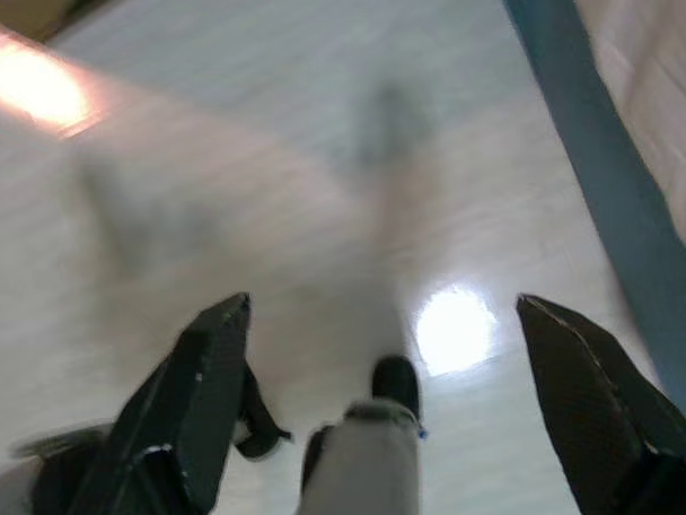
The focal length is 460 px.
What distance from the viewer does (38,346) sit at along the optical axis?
2.602 ft

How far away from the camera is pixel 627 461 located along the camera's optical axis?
0.228 feet

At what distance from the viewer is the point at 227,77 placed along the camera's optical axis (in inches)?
30.01

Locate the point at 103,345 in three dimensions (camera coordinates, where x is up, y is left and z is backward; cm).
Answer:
(-14.7, 40.4, -77.6)

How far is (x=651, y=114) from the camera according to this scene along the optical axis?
331 mm

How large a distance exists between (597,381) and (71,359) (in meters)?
0.880

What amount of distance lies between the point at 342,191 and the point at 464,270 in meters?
0.200

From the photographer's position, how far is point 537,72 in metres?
0.563

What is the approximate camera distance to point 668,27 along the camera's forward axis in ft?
0.950

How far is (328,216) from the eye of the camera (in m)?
0.652

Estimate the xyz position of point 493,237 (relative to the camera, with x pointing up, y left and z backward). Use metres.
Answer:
(0.026, -0.196, -0.593)

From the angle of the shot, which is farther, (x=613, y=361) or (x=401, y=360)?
(x=401, y=360)

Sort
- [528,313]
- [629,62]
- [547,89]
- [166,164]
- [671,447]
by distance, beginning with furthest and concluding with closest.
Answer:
1. [166,164]
2. [547,89]
3. [629,62]
4. [528,313]
5. [671,447]

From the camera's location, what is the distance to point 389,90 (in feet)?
2.118

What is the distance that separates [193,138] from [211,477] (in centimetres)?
76.1

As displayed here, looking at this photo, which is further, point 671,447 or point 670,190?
point 670,190

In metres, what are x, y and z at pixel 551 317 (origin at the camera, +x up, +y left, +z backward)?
(-0.012, -0.043, -0.095)

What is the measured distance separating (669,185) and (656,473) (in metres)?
0.357

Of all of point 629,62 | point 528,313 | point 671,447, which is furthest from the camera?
point 629,62

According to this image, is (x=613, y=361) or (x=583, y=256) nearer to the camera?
(x=613, y=361)

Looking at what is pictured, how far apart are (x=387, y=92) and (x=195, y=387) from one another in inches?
24.90

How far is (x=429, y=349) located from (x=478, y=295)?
3.78 inches

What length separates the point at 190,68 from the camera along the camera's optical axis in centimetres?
77.5
